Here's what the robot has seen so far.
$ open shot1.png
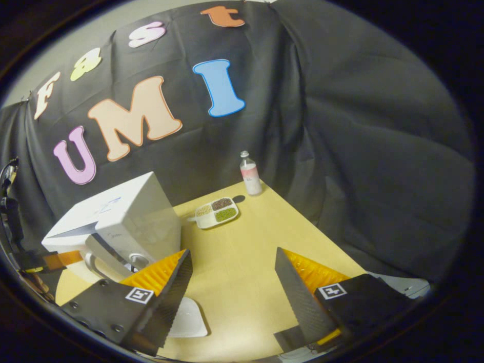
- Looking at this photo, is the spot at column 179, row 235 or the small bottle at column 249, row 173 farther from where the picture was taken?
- The small bottle at column 249, row 173
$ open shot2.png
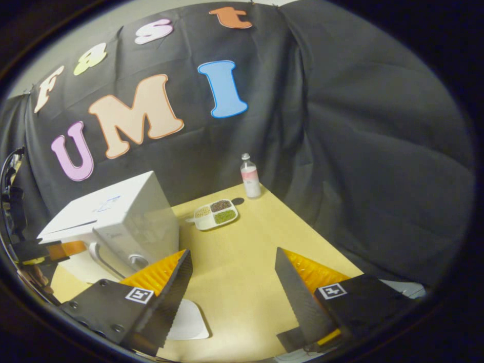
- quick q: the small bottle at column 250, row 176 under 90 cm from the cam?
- Yes
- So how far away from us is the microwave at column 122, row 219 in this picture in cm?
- Around 21.2 cm
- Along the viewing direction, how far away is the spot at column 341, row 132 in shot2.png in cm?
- Around 59.2 cm
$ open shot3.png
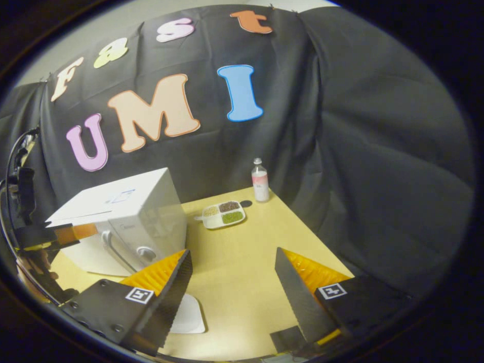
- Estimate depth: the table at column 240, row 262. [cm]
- Around 37.2 cm
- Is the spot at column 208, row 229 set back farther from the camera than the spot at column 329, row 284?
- Yes
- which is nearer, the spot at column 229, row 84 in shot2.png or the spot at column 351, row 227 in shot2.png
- The spot at column 229, row 84 in shot2.png
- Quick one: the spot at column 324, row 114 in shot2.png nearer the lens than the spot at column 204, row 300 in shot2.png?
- No
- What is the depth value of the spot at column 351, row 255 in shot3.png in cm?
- Around 69.8 cm
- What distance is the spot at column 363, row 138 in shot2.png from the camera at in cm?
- Around 51.0 cm
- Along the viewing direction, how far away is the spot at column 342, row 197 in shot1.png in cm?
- Around 72.7 cm
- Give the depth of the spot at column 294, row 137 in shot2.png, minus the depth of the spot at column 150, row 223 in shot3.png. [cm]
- 47.1 cm
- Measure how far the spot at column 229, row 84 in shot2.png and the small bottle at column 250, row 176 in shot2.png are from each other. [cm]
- Around 44.8 cm
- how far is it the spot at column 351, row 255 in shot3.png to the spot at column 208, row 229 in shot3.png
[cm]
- Around 82.1 cm
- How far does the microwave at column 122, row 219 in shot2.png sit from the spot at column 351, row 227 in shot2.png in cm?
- Around 94.3 cm
